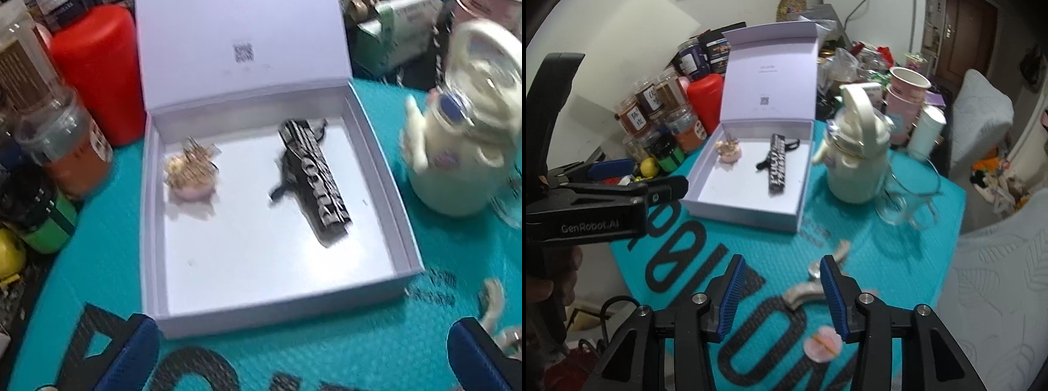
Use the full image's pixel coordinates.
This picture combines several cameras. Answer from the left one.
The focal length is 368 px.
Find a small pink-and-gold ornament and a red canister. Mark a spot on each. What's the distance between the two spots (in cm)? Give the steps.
Small pink-and-gold ornament: pixel (191, 172), depth ≈ 34.0 cm
Red canister: pixel (105, 71), depth ≈ 32.2 cm
Difference across the image ≈ 14.5 cm
Depth difference = 34.0 - 32.2 = 1.8 cm
Distance = √(difference across the image² + depth difference²) = √(14.5² + 1.8²) = 14.6 cm
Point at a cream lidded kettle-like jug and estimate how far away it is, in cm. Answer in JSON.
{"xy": [470, 132], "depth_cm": 26.1}
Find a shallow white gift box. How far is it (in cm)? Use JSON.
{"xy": [396, 220], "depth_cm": 31.9}
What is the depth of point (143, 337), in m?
0.098
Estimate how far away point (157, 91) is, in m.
0.354
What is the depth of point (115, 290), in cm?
32.3
